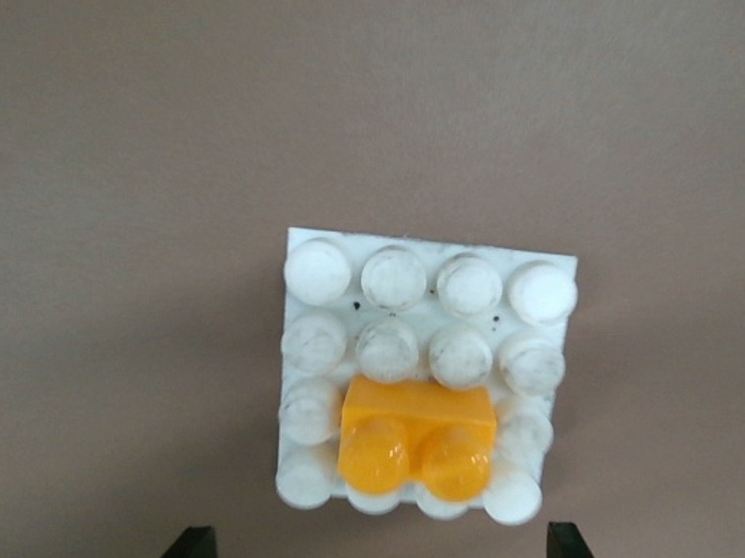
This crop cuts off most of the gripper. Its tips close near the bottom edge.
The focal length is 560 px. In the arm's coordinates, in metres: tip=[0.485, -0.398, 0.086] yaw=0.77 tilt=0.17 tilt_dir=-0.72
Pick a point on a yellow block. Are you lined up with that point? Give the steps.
Yellow block: at (407, 432)
Where the gripper would land: (389, 469)
Offset right in the picture ≈ 0.007 m
Offset up in the picture ≈ 0.009 m
Picture right, in the arm's axes = (cos(yaw), sin(yaw)) = (cos(0.77), sin(0.77)) = (0.718, 0.696)
Picture up, in the arm's axes = (-sin(yaw), cos(yaw)) = (-0.696, 0.718)
Move = offset right · picture right + offset up · picture up = 0.007 · (0.718, 0.696) + 0.009 · (-0.696, 0.718) = (-0.001, 0.011) m
Target = tip + move = (0.485, -0.398) + (-0.001, 0.011) = (0.484, -0.387) m
Distance to move = √((-0.001)² + 0.011²) = 0.011 m
Lined up (within 0.02 m)? 0.011 < 0.02, so yes
